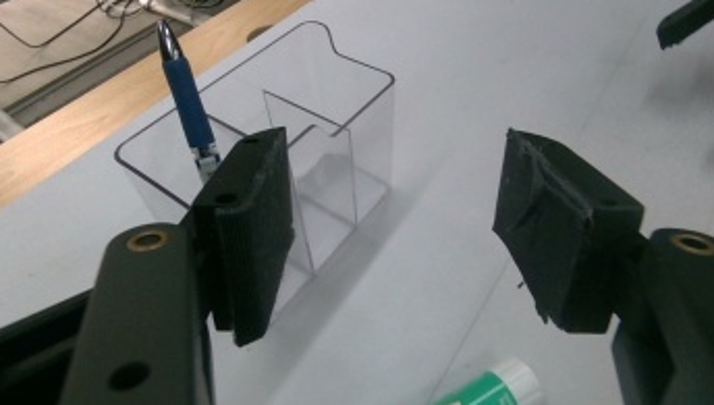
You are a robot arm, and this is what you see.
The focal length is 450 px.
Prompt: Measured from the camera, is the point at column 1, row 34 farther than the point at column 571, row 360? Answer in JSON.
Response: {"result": true}

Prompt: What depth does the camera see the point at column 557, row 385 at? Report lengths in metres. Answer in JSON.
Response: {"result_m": 0.214}

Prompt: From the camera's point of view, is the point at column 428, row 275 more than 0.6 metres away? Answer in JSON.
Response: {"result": false}

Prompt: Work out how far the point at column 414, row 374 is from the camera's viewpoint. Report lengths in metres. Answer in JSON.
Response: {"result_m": 0.221}

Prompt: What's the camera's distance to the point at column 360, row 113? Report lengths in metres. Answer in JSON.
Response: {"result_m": 0.217}

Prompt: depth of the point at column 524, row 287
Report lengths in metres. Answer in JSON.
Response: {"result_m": 0.249}

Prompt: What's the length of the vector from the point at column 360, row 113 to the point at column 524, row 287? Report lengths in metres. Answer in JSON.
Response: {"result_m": 0.132}

